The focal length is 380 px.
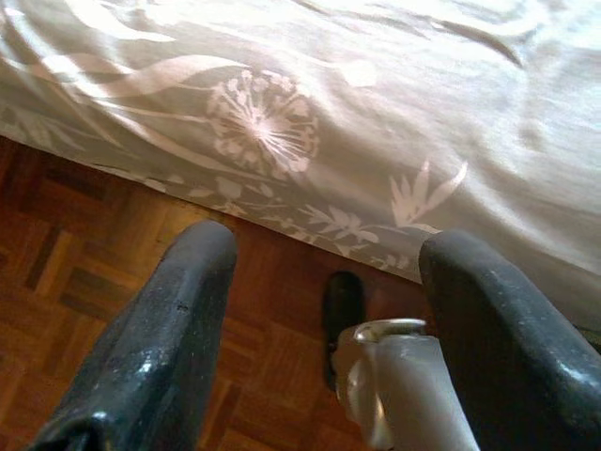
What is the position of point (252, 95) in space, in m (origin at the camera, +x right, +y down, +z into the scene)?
(-0.032, -0.084, 0.239)

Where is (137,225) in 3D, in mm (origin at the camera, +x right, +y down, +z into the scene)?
(-307, 0, 699)

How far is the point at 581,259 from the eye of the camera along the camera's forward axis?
232mm

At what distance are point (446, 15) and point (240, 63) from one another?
12.9cm

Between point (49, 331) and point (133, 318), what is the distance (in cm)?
80.1

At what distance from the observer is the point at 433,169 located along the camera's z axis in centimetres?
22.9

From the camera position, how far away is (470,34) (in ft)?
0.727

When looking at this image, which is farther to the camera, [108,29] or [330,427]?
[330,427]

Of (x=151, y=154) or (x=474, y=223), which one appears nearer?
(x=474, y=223)

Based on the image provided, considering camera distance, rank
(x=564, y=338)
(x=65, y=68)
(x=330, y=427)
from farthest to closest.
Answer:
(x=330, y=427) → (x=65, y=68) → (x=564, y=338)

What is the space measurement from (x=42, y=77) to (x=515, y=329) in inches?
12.77

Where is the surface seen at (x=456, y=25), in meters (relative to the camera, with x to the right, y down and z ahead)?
(0.093, -0.120, 0.223)

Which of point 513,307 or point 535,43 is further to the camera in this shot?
point 535,43

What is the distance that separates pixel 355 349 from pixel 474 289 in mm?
321

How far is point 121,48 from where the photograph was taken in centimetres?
24.7

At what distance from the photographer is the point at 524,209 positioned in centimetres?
22.5

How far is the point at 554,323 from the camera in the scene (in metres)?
0.062

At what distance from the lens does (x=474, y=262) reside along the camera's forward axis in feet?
0.260

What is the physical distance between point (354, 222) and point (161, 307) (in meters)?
0.237

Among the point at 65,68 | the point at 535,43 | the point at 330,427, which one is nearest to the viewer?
the point at 535,43

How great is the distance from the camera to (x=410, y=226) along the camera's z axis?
25.5cm

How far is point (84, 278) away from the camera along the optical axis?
0.703m

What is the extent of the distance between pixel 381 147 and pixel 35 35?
247mm
